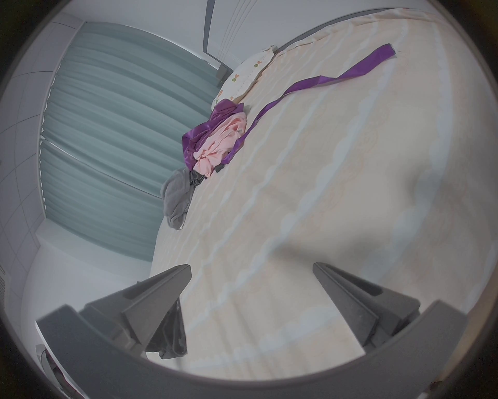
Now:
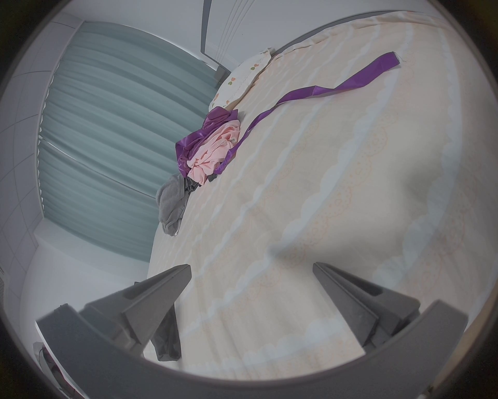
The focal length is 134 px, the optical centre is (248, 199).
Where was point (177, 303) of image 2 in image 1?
[182, 296]
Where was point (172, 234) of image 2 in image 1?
[177, 228]
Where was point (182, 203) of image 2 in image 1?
[187, 196]
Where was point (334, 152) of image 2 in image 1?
[343, 128]
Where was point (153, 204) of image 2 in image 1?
[156, 203]
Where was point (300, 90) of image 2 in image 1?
[306, 80]
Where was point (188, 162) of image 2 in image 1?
[195, 154]
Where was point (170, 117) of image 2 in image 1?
[173, 116]
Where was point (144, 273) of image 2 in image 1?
[147, 272]
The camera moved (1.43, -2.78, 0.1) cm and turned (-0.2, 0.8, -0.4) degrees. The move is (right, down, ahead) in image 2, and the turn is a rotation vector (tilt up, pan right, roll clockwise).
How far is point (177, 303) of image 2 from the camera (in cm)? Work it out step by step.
Same point in image 1: (182, 296)
Lens distortion: too large to triangulate
Depth by eye: about 25.8 cm
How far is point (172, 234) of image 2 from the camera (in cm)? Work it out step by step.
Same point in image 1: (177, 228)
Lens distortion: too large to triangulate
Depth by eye: about 45.7 cm
